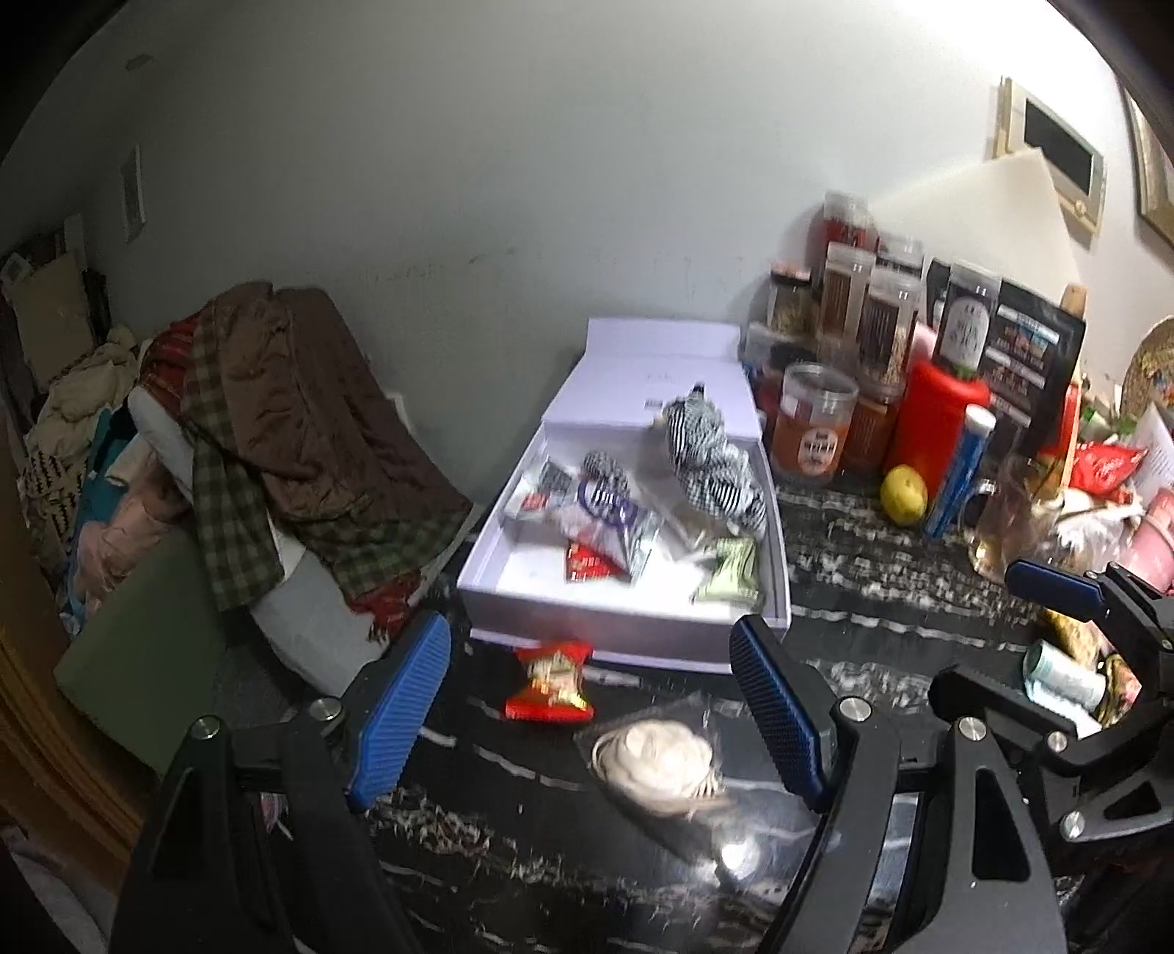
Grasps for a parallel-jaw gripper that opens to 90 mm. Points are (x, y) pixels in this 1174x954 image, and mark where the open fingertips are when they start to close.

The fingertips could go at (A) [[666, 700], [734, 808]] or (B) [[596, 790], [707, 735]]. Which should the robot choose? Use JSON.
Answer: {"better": "B", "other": "slips"}

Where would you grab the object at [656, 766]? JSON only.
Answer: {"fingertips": [[608, 803], [711, 741]]}

